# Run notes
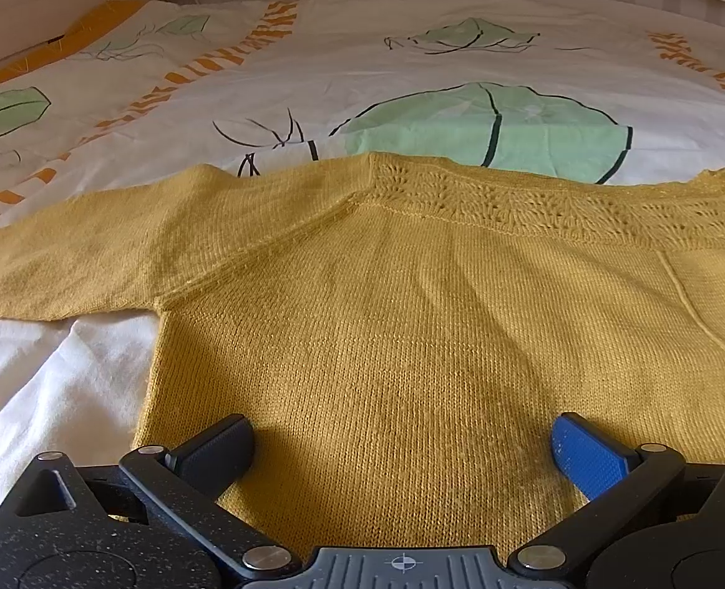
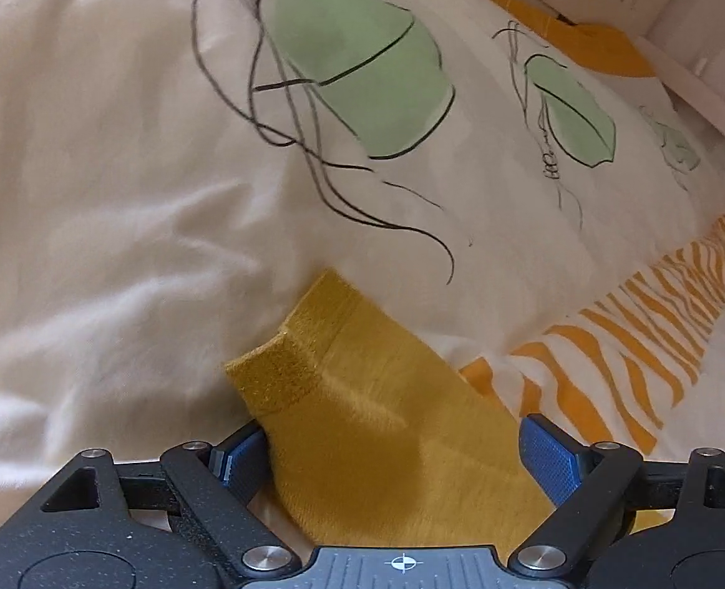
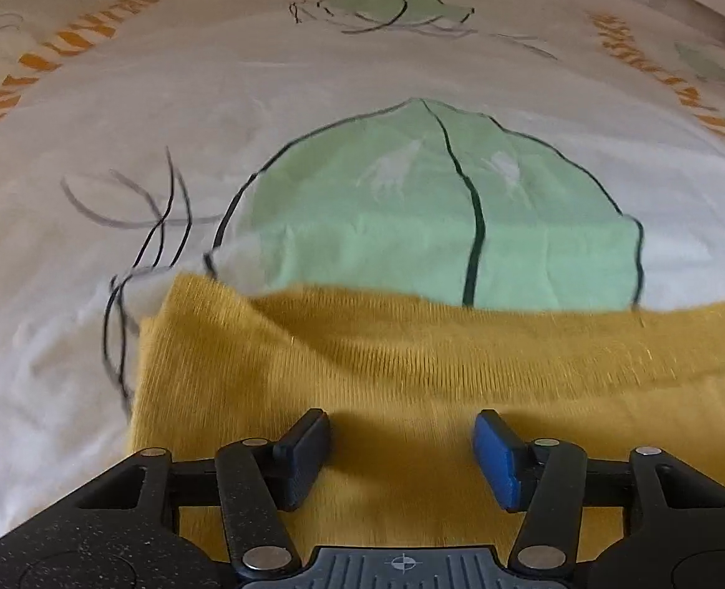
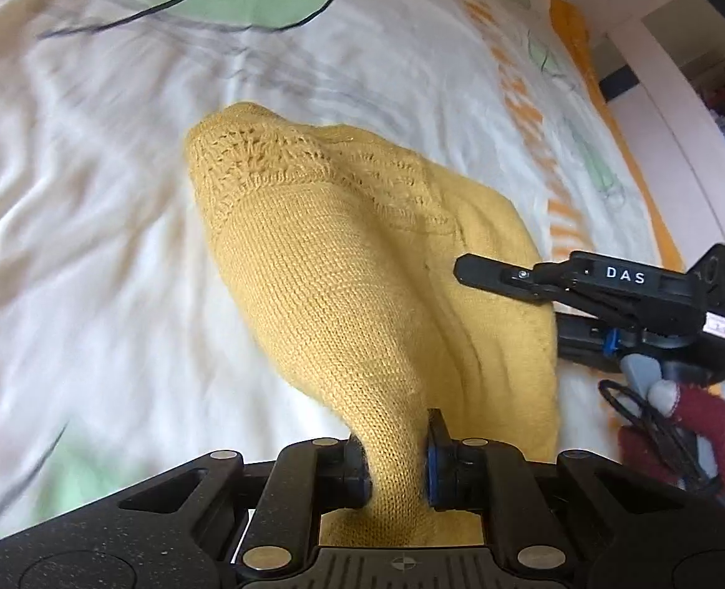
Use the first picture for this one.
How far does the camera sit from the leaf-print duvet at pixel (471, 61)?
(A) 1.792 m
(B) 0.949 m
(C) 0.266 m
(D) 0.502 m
D
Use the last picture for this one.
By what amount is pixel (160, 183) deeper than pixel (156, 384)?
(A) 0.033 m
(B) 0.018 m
A
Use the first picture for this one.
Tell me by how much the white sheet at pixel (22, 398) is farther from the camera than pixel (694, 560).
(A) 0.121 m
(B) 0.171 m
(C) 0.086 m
C
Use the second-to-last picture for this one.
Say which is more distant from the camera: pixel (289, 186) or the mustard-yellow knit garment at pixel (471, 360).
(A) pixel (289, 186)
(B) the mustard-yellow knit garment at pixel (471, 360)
A
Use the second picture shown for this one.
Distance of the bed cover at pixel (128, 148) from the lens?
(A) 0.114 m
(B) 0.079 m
A
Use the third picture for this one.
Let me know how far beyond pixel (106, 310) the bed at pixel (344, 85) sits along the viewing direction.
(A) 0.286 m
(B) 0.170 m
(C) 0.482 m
B
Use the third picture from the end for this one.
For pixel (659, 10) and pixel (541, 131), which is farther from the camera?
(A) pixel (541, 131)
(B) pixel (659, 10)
B
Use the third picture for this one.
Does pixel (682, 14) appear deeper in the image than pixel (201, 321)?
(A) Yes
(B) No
A
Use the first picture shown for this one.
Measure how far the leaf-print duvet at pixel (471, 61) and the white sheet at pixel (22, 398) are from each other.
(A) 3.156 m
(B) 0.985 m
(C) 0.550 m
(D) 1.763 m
C
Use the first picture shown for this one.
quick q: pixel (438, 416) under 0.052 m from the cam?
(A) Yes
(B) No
B
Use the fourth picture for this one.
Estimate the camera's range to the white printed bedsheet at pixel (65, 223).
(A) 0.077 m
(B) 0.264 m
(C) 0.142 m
C
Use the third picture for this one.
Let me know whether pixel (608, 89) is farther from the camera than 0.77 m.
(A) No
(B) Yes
A
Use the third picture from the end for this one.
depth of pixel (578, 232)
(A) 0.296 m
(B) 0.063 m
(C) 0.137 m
A
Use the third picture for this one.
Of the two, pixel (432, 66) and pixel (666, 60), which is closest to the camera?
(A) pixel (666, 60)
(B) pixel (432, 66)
B
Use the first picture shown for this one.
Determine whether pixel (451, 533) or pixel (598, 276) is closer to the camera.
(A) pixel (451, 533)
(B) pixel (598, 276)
A
